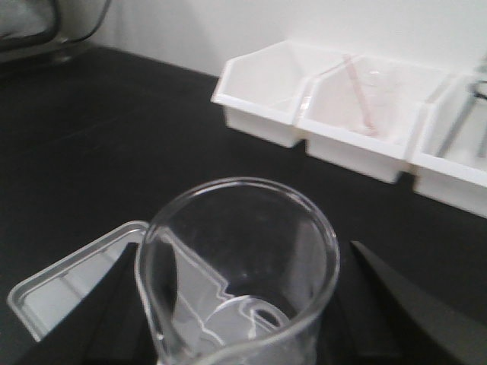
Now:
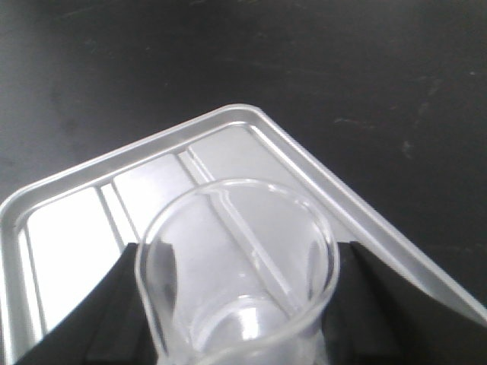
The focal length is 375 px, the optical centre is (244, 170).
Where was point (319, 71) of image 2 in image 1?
[175, 194]
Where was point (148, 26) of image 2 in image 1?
[59, 173]
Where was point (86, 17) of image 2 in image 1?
[9, 169]
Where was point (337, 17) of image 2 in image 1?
[182, 158]
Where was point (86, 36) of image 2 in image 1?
[15, 184]
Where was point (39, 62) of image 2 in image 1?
out of view
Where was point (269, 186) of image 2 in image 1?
hidden
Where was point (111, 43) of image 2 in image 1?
[36, 188]
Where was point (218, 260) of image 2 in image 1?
hidden
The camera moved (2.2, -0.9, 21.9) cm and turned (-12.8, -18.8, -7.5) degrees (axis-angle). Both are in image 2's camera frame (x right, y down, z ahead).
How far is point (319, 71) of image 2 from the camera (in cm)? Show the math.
Same point in image 1: (175, 194)
Lens distortion: small
Corrected for the turn = (175, 194) rotated by (12.8, 18.8, 7.5) degrees = (302, 108)
Parallax in y = 108 - 71 = 37 px
Pixels from centre = 108 - 170 = -62 px
Depth = (focal length * move down - pixels from centre * move ahead) / parallax = (375 * (-0.9) - (-62) * 21.9) / 37 = (-337.5 - (-1357.8)) / 37 = 1020.3 / 37 = 27.6 cm
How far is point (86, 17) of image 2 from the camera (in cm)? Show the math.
Same point in image 1: (9, 169)
Lens distortion: small
Corrected for the turn = (9, 169) rotated by (12.8, 18.8, 7.5) degrees = (158, 69)
Parallax in x = 158 - 86 = 72 px
Pixels from centre = 158 - 244 = -86 px
Depth = (focal length * move right - pixels from centre * move ahead) / parallax = (375 * 2.2 - (-86) * 21.9) / 72 = (825 - (-1883.4)) / 72 = 2708.4 / 72 = 37.6 cm
